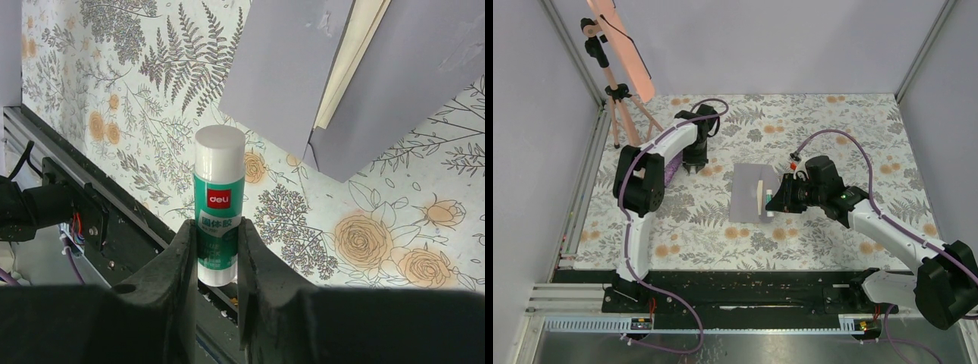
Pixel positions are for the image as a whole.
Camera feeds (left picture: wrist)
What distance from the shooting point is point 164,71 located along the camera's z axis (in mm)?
331

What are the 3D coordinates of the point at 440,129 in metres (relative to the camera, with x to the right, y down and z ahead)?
(0.115, -0.031, 0.199)

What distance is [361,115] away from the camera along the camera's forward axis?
0.221 meters

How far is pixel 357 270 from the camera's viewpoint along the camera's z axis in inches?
9.62

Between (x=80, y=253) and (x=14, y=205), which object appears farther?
(x=80, y=253)

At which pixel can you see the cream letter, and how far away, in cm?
(354, 53), 21.5 cm

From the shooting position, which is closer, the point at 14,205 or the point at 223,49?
the point at 223,49

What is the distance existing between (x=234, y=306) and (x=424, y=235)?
0.195m

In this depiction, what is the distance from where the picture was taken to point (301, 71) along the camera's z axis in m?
0.232

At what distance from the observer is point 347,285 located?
250mm

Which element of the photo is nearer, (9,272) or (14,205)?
(14,205)

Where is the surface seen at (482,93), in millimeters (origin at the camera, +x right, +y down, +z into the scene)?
(129, -48, 185)

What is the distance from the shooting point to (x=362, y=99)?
8.62 inches

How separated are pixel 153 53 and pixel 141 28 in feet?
0.108

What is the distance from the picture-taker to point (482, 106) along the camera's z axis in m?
0.186

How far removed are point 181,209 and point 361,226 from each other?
0.188m

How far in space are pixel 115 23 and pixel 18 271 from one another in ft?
2.297

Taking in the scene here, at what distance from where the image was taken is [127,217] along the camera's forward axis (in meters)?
0.420
